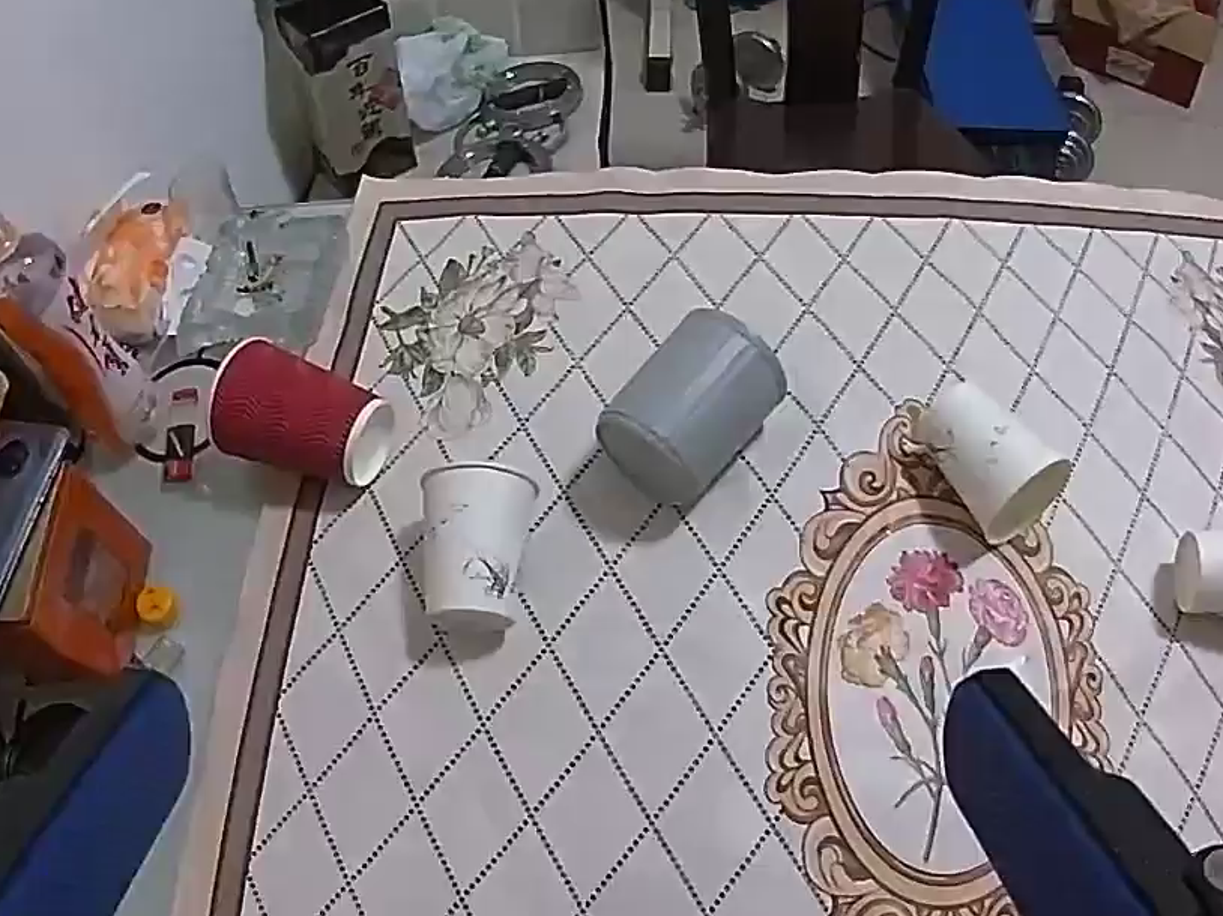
Question: If the red cup at x=281, y=412 drifted to the right in the image and the grey cup at x=699, y=398 didn't move, would the two get closer horizontally?
Answer: Yes

Question: Asked which side of the white paper cup at x=481, y=508 the red cup at x=281, y=412 is on, which answer would be a lie, right or left?
Answer: Right

Question: Which way in the image should the grey cup at x=699, y=398 be dragged so it ends up nearer the white paper cup at x=481, y=508, right or left?
Answer: Left

